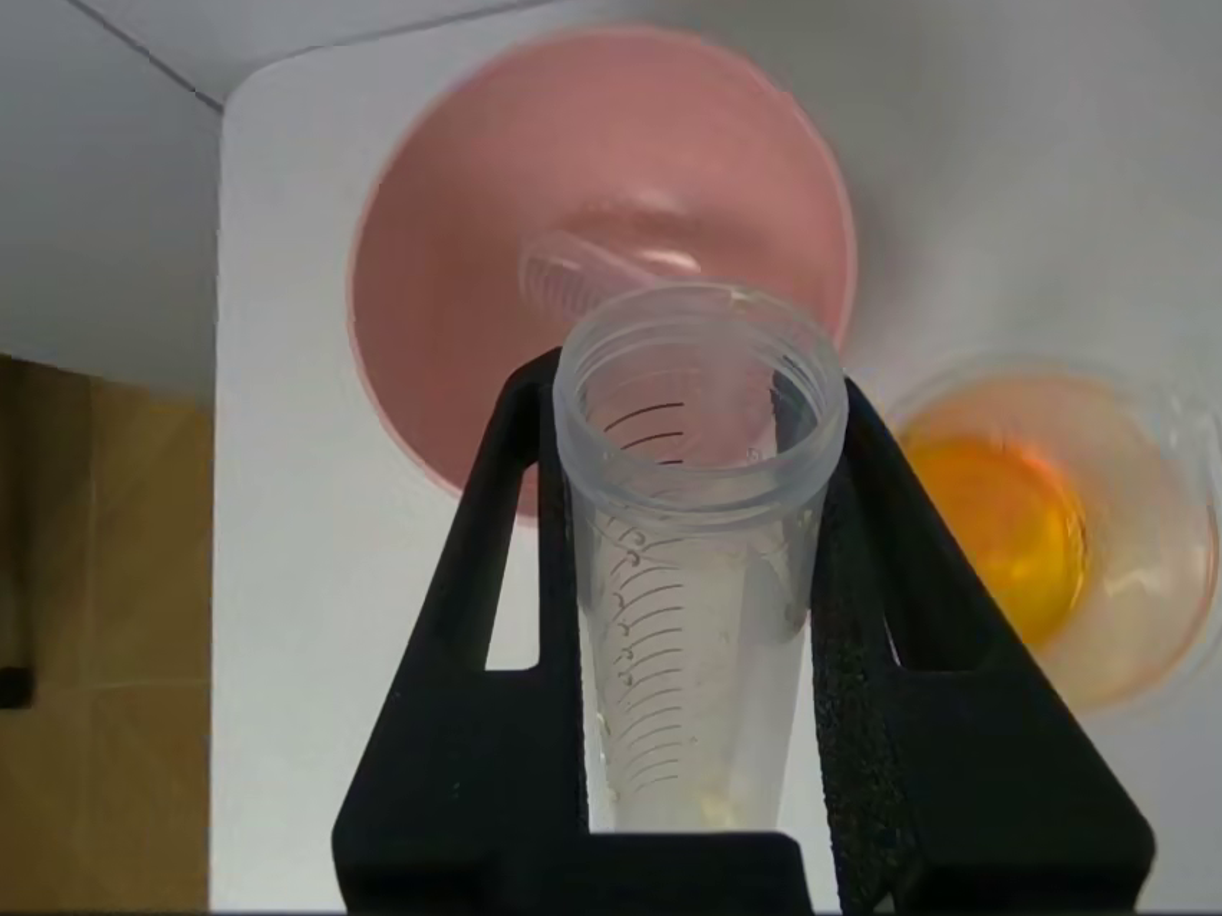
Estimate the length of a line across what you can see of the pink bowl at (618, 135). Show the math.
Physical size ≈ 14.9 cm
Edge pixels: (351, 321), (820, 137)
Apparent size = √((820 − 351)² + (321 − 137)²) = 504 px
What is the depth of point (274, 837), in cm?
34.9
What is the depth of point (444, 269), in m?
0.32
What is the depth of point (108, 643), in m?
1.25
